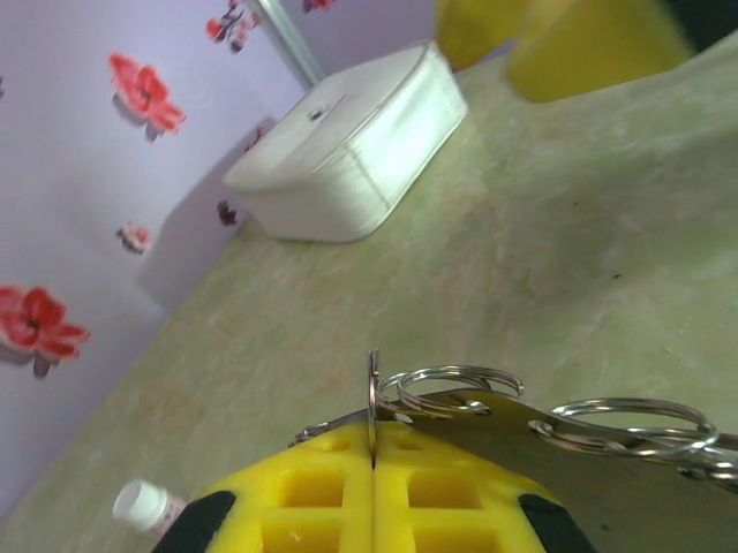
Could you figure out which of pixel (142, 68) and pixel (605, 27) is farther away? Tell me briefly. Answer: It would be pixel (142, 68).
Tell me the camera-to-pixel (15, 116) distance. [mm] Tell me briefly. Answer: The camera is 519 millimeters from pixel (15, 116).
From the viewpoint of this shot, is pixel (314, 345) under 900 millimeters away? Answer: Yes.
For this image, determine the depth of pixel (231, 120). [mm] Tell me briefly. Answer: I'd estimate 728 millimeters.
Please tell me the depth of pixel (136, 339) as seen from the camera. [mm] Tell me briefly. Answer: Close to 606 millimeters.
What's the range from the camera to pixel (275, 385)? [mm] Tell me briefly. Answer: Looks like 386 millimeters.
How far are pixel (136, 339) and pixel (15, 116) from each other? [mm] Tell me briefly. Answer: About 299 millimeters apart.
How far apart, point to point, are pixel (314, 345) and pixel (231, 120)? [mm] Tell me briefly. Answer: That's roughly 487 millimeters.
